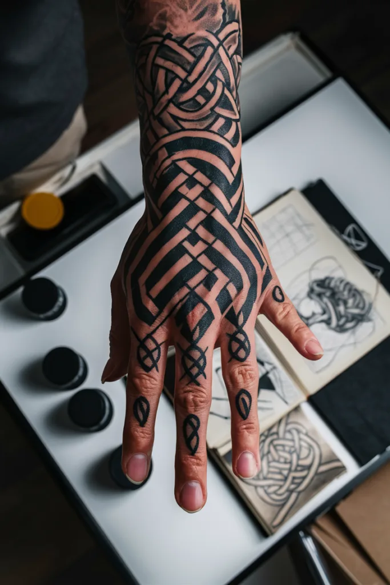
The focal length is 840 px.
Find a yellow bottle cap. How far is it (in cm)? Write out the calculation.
Location: (43, 211)
Endpoints: (21, 208), (63, 213)
Size in pixels = sqrt((63 - 21)**2 + (213 - 208)**2) = 42 px
Actual size ~ 3.5 cm
Depth = focal length * actual size / size in pixels = 840 * 3.5 / 42 = 70.0 cm
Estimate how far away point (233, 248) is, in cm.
47.7
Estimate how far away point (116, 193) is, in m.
0.726
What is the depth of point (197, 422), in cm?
45.2
